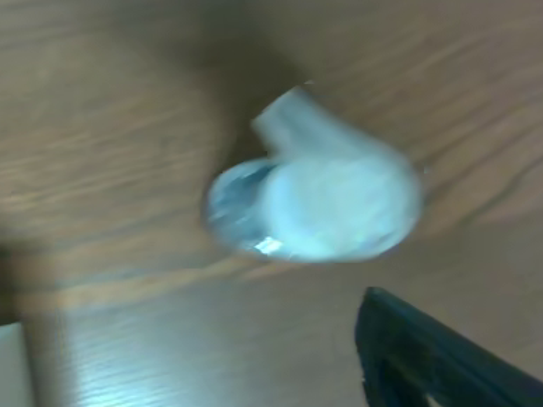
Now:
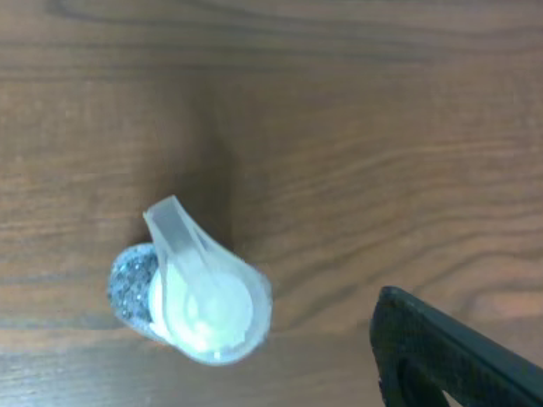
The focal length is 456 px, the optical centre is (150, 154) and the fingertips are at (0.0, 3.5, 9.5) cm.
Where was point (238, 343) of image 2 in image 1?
[386, 231]
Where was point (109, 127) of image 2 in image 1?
[163, 66]
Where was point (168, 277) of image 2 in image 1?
[294, 180]
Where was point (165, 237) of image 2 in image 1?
[291, 131]
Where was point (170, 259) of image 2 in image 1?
[296, 159]
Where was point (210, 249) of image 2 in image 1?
[344, 138]
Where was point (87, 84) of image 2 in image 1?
[135, 26]
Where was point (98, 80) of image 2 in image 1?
[146, 19]
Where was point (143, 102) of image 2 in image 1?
[193, 34]
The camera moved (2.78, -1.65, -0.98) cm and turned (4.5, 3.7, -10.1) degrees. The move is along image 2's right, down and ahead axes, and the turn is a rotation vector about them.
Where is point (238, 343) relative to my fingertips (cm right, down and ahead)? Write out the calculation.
Match in image 1: (386, 231)
Lens distortion: small
Without the rotation = (386, 231) rotated by (-4.5, -3.7, 10.1) degrees = (334, 303)
Disparity in x = 334 - 238 = 96 px
Pixels from centre = 334 - 150 = 184 px
Depth = (focal length · move right - pixels from centre · move ahead) / disparity = (456 · 2.78 - 184 · (-0.98)) / 96 = (1267.68 - (-180.32)) / 96 = 1448 / 96 = 15.1 cm
Right of the camera = (x - centre x) · depth / focal length = (238 - 150) · 15.1 / 456 = 2.9 cm
Down from the camera = (y - centre y) · depth / focal length = (343 - 154) · 15.1 / 456 = 6.3 cm
Offset = (right, down, depth) - fingertips = (2.9, 6.3, 15.1) - (0.0, 3.5, 9.5) = (2.9, 2.8, 5.6) cm
Between the fingers? no
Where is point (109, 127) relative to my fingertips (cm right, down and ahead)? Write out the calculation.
Match in image 1: (163, 66)
Lens distortion: small
Without the rotation = (163, 66) rotated by (-4.5, -3.7, 10.1) degrees = (146, 104)
Disparity in x = 146 - 109 = 37 px
Pixels from centre = 146 - 150 = -4 px
Depth = (focal length · move right - pixels from centre · move ahead) / disparity = (456 · 2.78 - (-4) · (-0.98)) / 37 = (1267.68 - 3.92) / 37 = 1263.76 / 37 = 34.2 cm
Right of the camera = (x - centre x) · depth / focal length = (109 - 150) · 34.2 / 456 = -3.1 cm
Down from the camera = (y - centre y) · depth / focal length = (127 - 154) · 34.2 / 456 = -2.0 cm
Offset = (right, down, depth) - fingertips = (-3.1, -2.0, 34.2) - (0.0, 3.5, 9.5) = (-3.1, -5.5, 24.7) cm
Between the fingers? no
